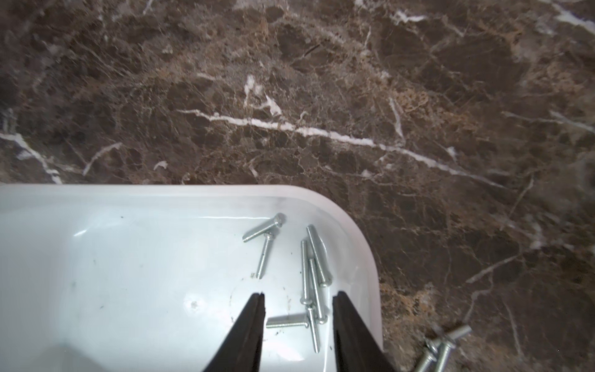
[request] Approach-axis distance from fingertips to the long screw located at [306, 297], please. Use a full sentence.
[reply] The long screw located at [306, 297] lies ahead of the gripper tips, along the gripper axis, by 0.045 metres.
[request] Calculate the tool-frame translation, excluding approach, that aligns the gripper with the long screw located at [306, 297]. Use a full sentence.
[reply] The gripper should go 0.008 metres to the right and 0.054 metres down.
